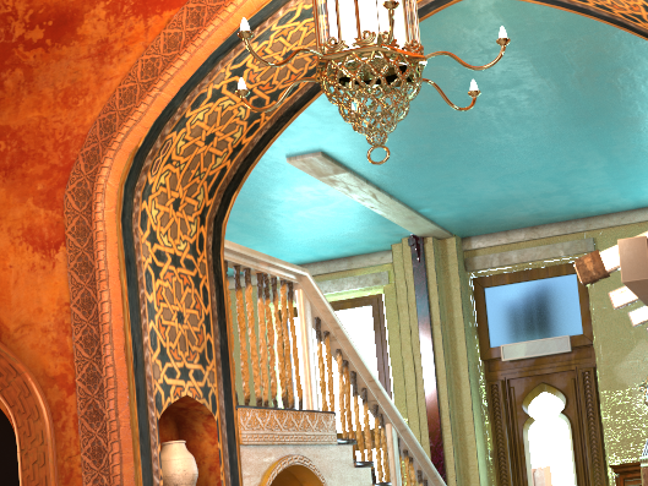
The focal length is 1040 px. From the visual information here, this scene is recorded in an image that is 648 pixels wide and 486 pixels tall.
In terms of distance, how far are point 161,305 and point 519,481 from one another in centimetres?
776

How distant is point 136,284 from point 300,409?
6.64 ft

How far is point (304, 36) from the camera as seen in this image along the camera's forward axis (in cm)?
670

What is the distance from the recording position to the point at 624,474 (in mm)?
11754

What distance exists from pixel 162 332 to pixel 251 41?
1.75 metres

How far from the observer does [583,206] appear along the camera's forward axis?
41.0 feet

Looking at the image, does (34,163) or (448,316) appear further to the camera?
(448,316)

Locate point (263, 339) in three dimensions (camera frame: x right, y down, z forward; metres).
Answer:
(-0.42, 0.70, 7.90)

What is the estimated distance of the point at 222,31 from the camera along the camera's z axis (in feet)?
20.5

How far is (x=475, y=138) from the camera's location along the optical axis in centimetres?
990

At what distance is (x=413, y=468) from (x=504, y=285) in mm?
4080

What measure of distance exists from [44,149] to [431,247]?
727 centimetres

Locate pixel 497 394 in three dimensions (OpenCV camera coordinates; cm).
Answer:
(218, 192, 1331)

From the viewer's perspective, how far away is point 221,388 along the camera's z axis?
23.0 ft

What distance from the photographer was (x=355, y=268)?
562 inches

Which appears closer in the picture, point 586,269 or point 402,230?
point 586,269

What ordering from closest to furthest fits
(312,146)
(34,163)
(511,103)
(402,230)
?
1. (34,163)
2. (511,103)
3. (312,146)
4. (402,230)

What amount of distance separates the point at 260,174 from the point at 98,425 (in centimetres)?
480

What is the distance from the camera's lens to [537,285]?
43.9 ft

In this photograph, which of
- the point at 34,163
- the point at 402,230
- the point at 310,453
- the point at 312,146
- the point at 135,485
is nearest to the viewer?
the point at 135,485

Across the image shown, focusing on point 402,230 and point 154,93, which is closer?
point 154,93

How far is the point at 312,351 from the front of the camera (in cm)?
853

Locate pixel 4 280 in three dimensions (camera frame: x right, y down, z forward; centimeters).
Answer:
(-174, 25, 659)
